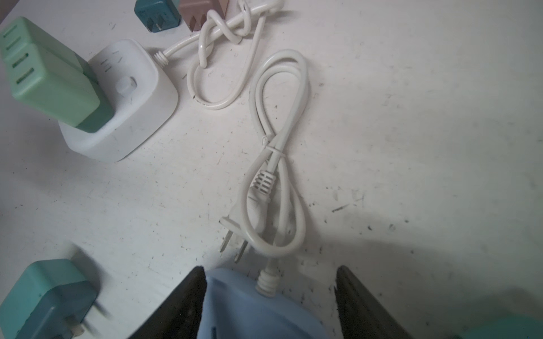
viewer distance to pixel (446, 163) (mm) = 122
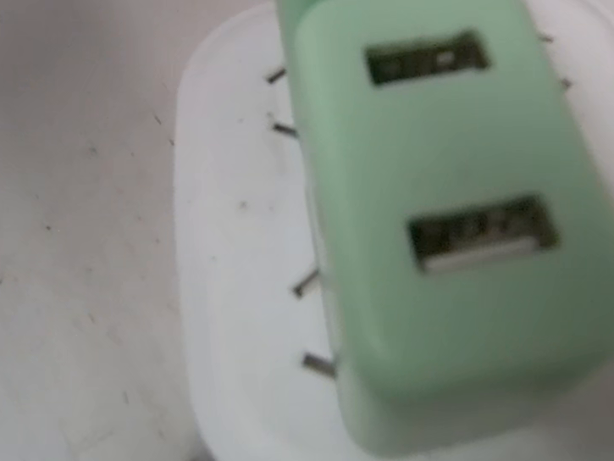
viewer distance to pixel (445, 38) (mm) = 56
